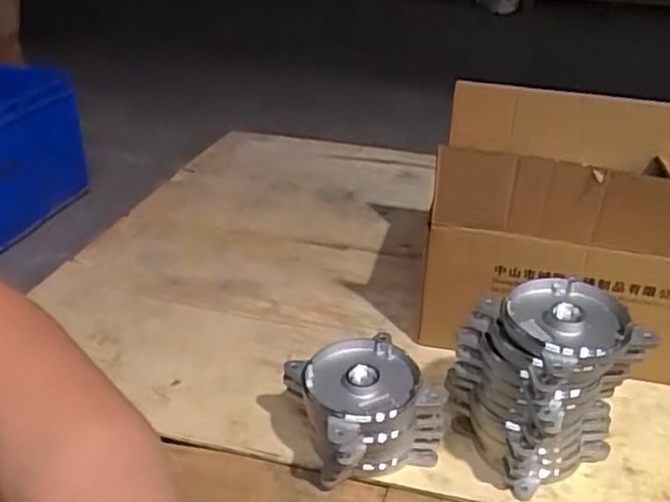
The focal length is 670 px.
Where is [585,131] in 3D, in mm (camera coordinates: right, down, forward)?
(399, -191, 1049)

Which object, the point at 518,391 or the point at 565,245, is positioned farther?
the point at 565,245

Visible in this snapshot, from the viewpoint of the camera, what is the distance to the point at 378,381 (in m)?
0.771

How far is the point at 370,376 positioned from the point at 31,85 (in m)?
1.010

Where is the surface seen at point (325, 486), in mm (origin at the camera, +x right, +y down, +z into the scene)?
(-11, 272, 774)

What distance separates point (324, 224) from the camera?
4.205 feet

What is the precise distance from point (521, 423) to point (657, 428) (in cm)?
25.1

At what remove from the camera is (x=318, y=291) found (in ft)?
3.584

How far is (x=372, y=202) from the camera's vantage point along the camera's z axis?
1.348 metres

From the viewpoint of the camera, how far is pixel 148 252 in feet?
3.950

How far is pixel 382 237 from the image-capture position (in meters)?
1.236

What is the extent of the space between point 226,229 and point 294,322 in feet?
1.027

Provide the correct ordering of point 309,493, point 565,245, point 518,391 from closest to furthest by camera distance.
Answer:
1. point 518,391
2. point 309,493
3. point 565,245

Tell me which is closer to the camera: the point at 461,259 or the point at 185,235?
the point at 461,259

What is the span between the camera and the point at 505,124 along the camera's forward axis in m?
1.076

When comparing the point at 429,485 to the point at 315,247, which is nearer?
the point at 429,485

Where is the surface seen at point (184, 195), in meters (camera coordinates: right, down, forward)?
(-0.309, -0.114, 1.414)

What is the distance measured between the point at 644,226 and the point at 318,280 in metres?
0.526

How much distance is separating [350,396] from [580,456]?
0.928 ft

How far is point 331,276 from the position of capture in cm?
114.1

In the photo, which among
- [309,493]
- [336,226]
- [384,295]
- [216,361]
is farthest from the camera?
[336,226]

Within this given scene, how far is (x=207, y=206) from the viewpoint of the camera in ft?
4.527

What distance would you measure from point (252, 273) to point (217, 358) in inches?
7.71
